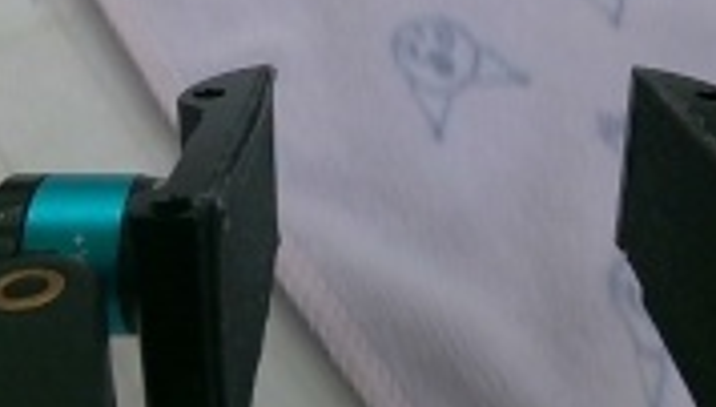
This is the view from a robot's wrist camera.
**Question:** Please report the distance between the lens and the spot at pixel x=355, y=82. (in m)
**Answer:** 0.163 m

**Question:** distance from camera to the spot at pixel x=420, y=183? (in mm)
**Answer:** 154 mm

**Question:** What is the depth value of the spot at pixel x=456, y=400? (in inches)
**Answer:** 5.3 in

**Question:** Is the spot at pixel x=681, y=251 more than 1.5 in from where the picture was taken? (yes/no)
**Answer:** yes

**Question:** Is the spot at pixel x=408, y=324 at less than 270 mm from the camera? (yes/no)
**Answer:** yes

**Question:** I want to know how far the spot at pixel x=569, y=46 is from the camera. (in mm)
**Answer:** 183 mm

